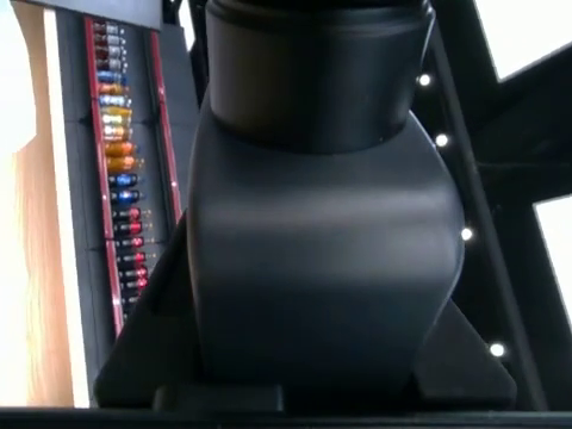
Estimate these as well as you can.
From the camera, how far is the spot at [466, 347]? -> 8 centimetres
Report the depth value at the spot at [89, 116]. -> 235 centimetres
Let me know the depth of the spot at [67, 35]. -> 244 centimetres
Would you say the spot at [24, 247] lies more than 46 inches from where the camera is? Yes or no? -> no
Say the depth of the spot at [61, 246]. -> 59 centimetres
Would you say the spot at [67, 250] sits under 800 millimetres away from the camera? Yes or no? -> yes
